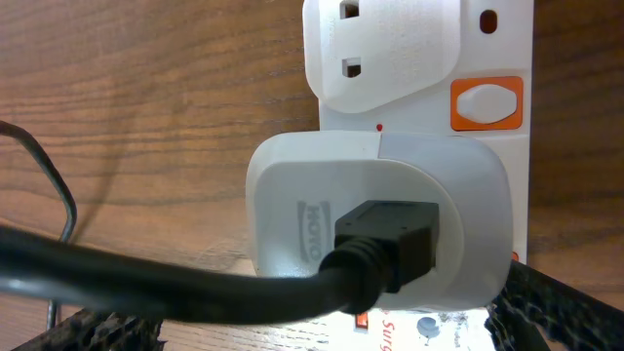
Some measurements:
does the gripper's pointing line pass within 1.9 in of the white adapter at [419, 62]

no

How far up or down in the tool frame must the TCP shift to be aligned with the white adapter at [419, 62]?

up by 2.4 in

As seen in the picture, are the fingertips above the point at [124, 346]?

yes

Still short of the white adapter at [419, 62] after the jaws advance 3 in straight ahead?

no

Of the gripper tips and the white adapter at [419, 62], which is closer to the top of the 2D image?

the white adapter at [419, 62]

